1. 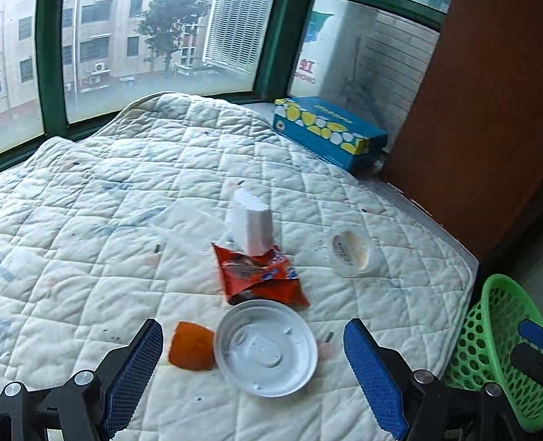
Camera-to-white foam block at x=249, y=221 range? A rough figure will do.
about 290 mm

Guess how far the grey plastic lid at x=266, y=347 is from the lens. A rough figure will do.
about 239 mm

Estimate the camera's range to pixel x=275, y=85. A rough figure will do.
about 804 mm

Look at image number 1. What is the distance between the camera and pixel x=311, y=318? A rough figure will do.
about 280 mm

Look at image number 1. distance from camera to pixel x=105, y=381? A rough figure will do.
about 61 mm

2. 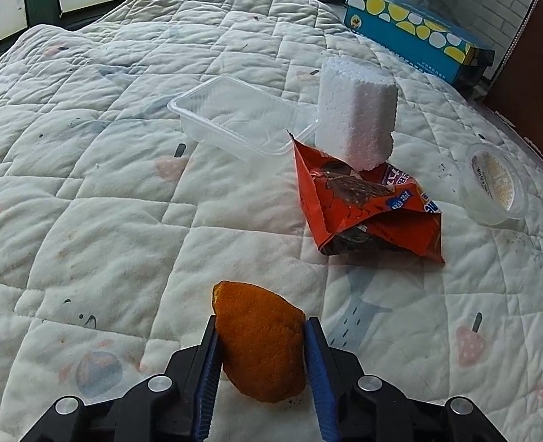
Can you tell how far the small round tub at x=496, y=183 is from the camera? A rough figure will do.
about 211 mm

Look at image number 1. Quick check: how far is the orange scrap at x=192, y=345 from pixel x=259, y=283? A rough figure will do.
about 91 mm

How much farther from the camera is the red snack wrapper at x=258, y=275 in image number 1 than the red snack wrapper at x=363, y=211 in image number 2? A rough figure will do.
120 mm

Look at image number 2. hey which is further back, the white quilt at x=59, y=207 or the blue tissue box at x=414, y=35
the blue tissue box

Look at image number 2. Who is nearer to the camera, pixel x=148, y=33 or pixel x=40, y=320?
pixel x=40, y=320

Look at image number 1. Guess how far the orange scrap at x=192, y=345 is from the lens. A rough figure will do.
about 209 mm

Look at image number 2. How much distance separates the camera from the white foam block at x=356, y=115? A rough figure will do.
about 172 mm

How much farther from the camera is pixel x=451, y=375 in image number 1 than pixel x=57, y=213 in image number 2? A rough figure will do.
137 mm

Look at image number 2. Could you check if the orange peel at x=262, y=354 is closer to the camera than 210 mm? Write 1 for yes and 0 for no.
1

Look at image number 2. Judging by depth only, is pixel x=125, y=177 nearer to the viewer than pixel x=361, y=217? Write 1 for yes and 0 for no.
0

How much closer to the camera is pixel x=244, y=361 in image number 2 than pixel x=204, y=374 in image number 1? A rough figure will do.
105 mm

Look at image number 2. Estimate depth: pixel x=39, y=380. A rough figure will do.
about 98 mm

